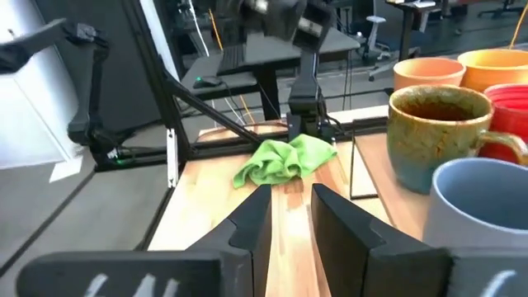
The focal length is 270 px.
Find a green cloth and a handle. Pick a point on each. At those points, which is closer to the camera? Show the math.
Green cloth: pixel (281, 161), depth ≈ 66.7 cm
Handle: pixel (506, 139), depth ≈ 25.1 cm
Compare the depths: 25.1 < 66.7
Answer: handle
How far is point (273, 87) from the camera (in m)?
1.216
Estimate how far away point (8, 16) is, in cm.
252.4
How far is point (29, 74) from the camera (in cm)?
277.9
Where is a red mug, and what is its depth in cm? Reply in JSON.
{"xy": [506, 95], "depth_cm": 32.5}
